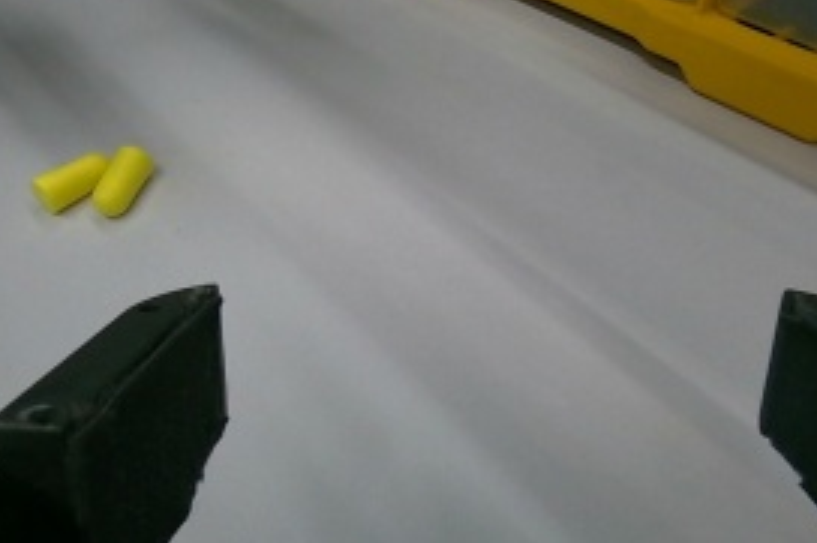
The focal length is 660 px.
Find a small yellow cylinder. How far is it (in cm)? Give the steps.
Position in the image: (130, 169)
Edge pixels: (103, 214), (142, 150)
Size in pixels = sqrt((142 - 103)^2 + (214 - 150)^2) = 75 px
True size ≈ 2.5 cm
Depth = focal length * true size / size in pixels = 660 * 2.5 / 75 = 22.0 cm
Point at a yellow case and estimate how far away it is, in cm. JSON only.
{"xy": [776, 79], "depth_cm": 23.0}
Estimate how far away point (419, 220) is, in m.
0.210
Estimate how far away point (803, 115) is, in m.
0.229
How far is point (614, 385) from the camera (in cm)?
16.7
